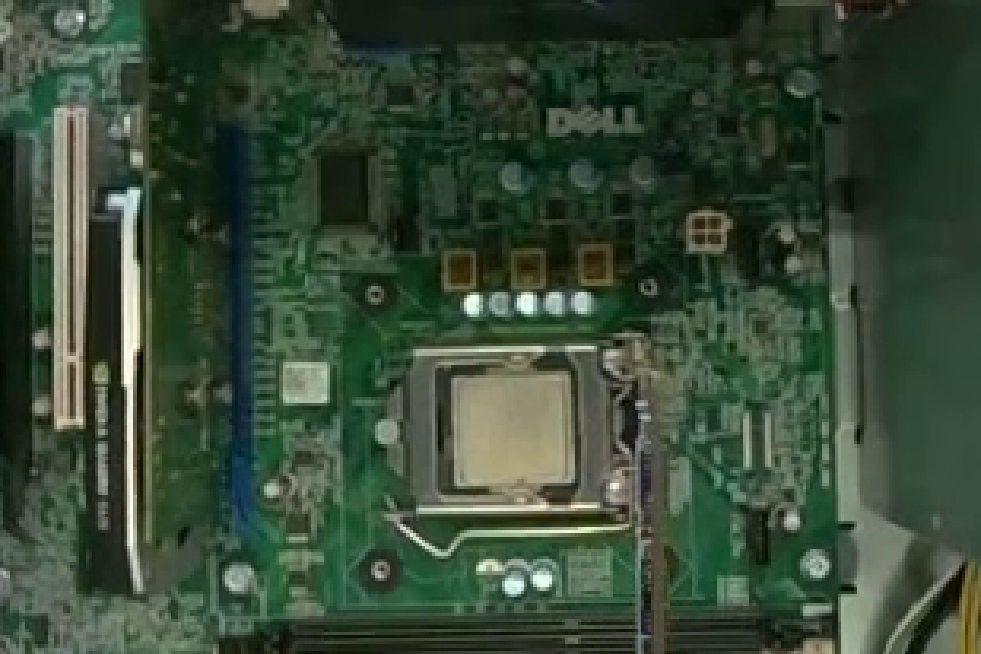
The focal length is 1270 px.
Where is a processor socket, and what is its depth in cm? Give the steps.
Location: (509, 420)
Endpoints: (404, 428), (611, 428)
Apparent size = 611 - 404 = 207 px
True size ≈ 5.6 cm
Depth = focal length · true size / apparent size = 1270 · 5.6 / 207 = 34.4 cm
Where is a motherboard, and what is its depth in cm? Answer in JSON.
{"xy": [312, 309], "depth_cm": 34.6}
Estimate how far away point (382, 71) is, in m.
0.349
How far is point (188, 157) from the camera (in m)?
0.302
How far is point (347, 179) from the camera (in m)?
0.348
